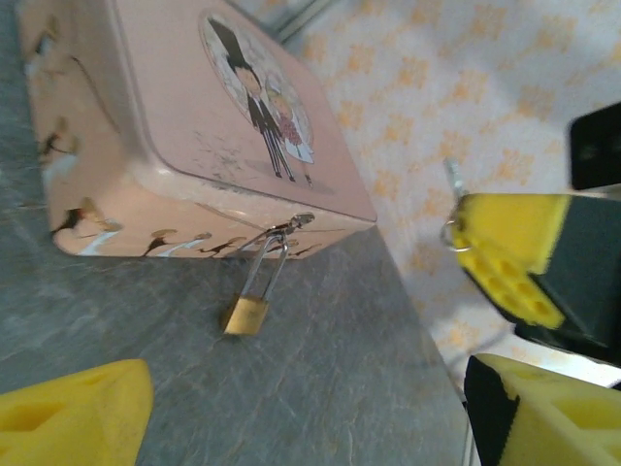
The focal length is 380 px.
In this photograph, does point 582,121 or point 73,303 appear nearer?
point 73,303

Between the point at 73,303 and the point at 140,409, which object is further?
the point at 73,303

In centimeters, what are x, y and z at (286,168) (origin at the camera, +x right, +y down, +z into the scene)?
(-1.2, -4.2, 24.6)

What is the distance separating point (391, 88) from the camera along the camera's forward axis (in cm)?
64.2

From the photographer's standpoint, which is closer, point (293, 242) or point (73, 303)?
point (73, 303)

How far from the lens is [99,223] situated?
0.587ft

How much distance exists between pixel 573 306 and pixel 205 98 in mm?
194

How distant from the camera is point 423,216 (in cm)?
64.3

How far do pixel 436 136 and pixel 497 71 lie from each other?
0.12 metres

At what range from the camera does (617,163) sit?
0.621 feet

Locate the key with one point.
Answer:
(453,178)

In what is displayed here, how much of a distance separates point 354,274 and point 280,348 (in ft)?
0.64

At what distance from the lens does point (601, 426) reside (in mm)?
68

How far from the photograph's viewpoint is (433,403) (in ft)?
1.61

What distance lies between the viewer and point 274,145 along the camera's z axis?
0.25 m

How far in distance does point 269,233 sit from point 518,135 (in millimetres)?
484

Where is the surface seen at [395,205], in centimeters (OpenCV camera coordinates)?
(15.5, -4.9, 66.2)

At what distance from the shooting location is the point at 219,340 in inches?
9.92
